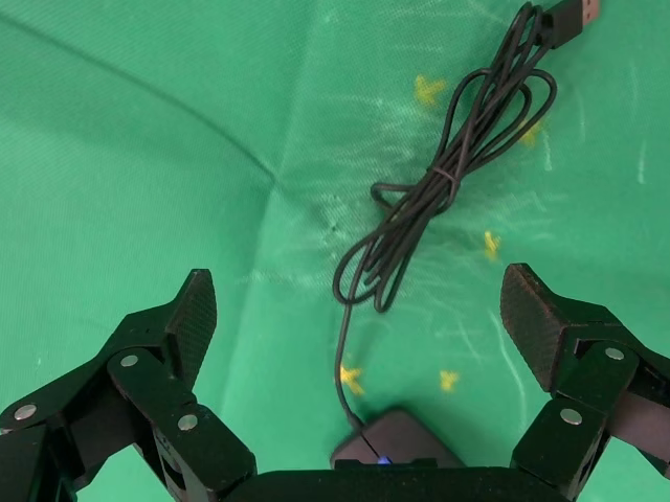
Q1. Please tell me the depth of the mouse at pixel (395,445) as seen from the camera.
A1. Approximately 250 millimetres.

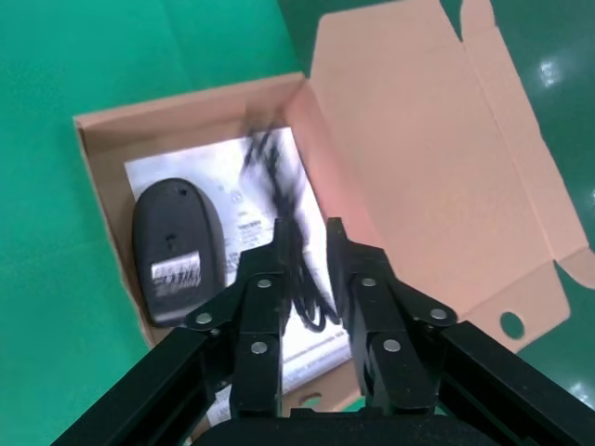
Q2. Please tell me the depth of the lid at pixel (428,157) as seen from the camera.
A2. Approximately 367 millimetres.

